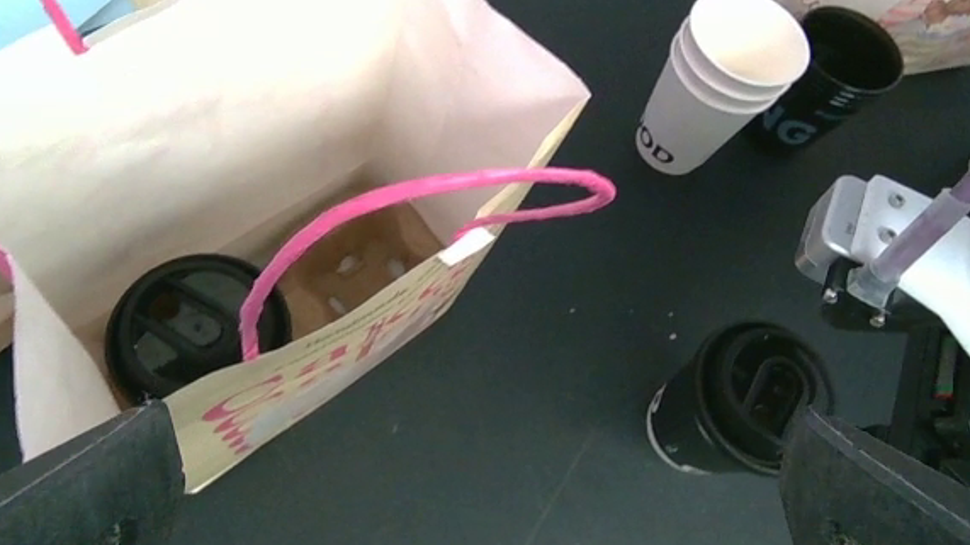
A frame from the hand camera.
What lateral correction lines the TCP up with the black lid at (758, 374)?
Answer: Right by 152 mm
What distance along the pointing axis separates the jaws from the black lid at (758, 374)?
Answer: 227 mm
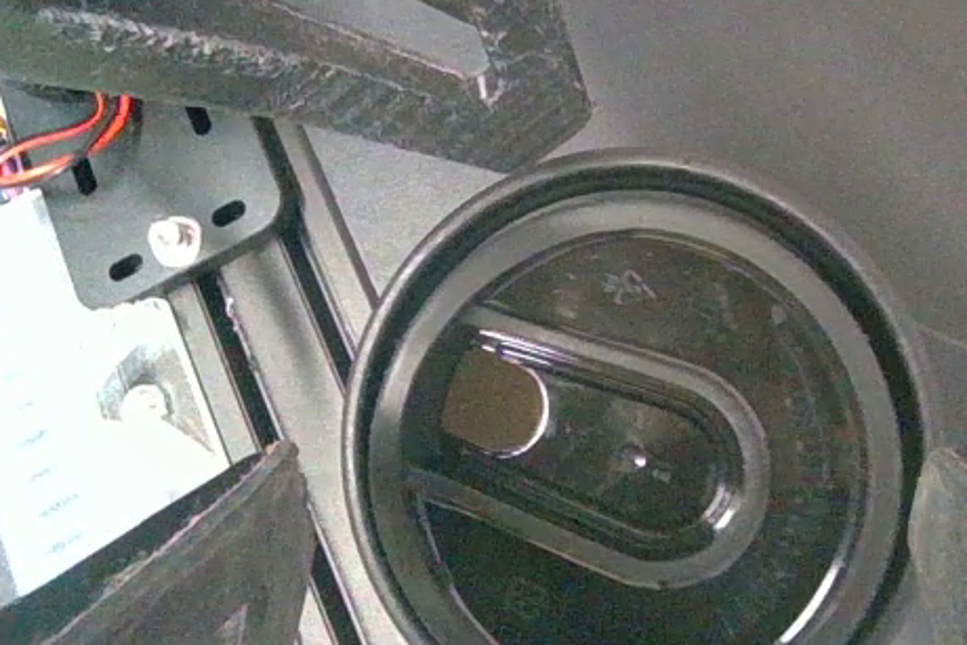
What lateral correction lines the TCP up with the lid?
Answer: Right by 3 mm
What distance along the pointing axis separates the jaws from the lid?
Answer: 17 mm
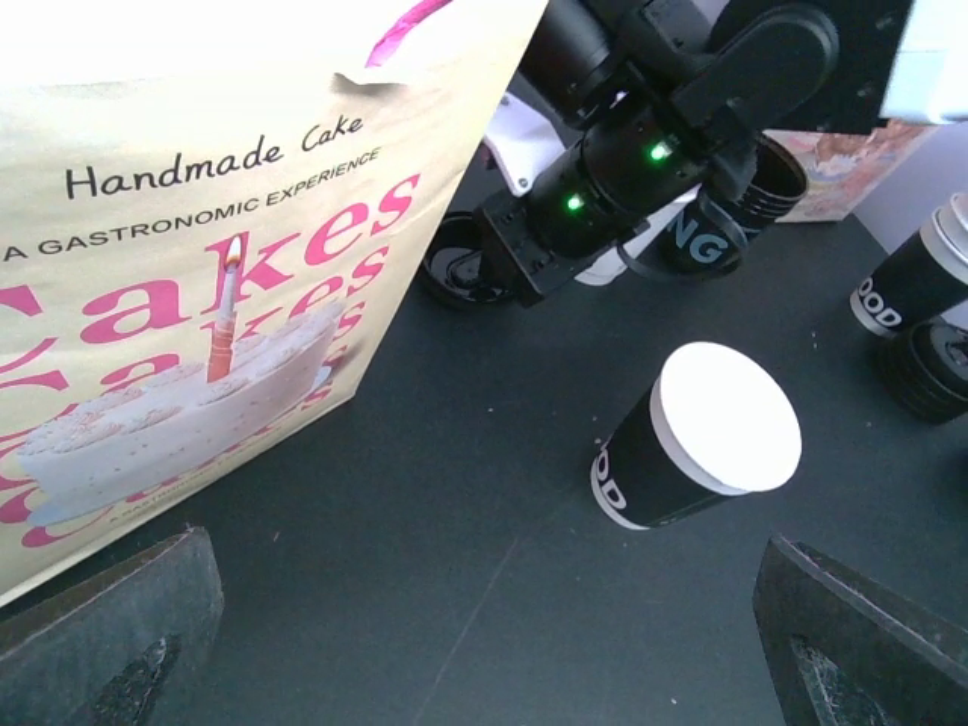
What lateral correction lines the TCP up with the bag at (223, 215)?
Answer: Left by 56 mm
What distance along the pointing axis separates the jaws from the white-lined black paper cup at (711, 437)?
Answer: 185 mm
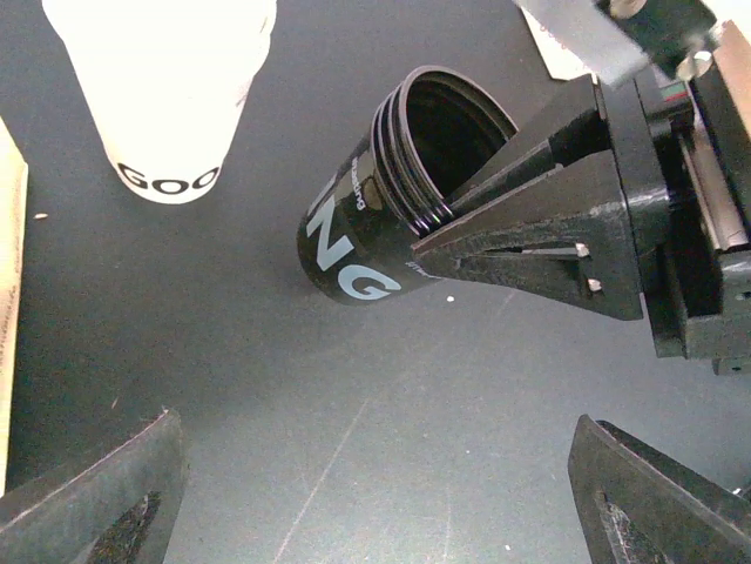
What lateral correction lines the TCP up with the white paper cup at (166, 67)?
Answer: Left by 83 mm
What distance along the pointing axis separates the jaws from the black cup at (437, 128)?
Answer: 164 mm
